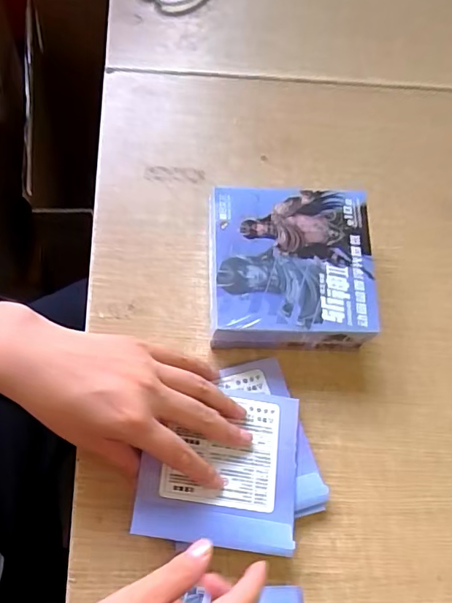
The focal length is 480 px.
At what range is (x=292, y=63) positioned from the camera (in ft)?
1.992

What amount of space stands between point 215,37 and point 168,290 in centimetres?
31.0

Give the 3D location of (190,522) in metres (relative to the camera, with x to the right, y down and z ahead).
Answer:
(-0.028, 0.177, 0.338)

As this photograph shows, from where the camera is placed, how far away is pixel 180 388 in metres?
0.361

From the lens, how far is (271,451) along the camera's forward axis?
0.389 meters

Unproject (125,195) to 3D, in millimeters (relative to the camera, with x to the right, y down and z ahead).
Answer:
(-105, -88, 507)

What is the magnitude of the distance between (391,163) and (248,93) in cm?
16.6

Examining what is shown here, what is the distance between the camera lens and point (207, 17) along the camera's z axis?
0.638 metres

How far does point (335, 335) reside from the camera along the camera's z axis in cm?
43.0

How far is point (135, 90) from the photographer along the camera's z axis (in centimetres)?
56.8

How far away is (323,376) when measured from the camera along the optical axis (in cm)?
44.2

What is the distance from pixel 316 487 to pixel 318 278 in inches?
7.03

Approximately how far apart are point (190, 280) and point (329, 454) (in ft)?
0.676

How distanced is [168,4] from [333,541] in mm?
594

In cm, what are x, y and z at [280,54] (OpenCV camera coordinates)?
(4.6, -23.5, 60.8)

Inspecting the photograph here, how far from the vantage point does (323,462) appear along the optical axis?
40.7 cm

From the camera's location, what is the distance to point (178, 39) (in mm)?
614
